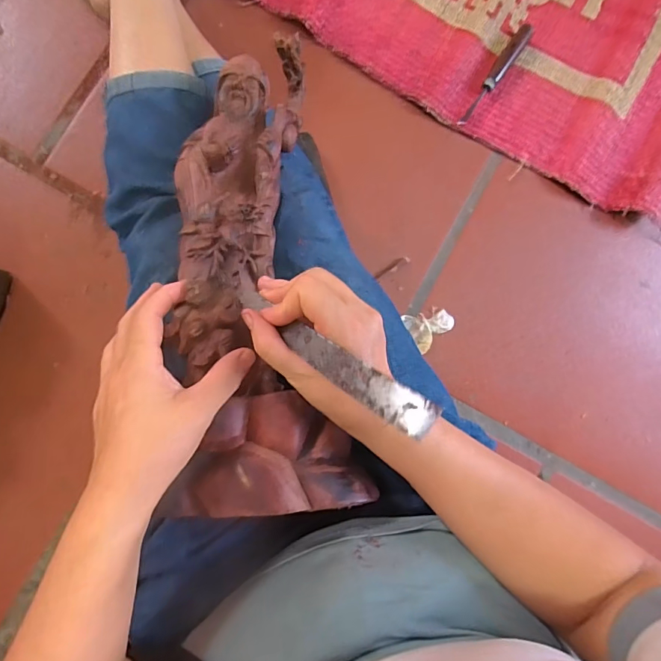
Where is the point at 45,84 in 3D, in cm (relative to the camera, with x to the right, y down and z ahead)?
(-36.3, -31.3, 54.9)

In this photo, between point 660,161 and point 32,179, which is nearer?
point 32,179

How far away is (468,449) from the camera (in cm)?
30.1

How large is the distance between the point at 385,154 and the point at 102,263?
1.305 feet

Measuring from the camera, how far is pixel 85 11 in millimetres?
553

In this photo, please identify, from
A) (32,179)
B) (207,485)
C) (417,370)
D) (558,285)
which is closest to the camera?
(207,485)

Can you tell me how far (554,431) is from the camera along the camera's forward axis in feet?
1.96

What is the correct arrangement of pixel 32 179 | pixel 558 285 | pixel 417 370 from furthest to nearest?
pixel 558 285, pixel 32 179, pixel 417 370

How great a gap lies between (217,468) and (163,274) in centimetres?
18.3

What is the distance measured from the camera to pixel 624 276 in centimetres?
61.7

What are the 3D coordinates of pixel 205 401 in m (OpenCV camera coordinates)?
(-0.080, 0.045, 0.276)

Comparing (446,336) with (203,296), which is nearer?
(203,296)

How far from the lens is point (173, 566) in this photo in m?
0.33

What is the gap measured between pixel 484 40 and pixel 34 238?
0.65 meters

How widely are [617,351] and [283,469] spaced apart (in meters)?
0.54

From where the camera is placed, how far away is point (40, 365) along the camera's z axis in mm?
521

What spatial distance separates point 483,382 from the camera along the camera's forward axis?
58.8 cm

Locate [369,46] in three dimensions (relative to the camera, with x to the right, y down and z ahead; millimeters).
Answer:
(53, -390, 592)

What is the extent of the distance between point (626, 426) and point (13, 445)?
0.80 meters

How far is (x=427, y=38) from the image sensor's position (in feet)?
1.97

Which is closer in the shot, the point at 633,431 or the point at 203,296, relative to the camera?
the point at 203,296

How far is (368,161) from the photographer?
1.908 feet

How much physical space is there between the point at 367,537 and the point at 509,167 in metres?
0.54
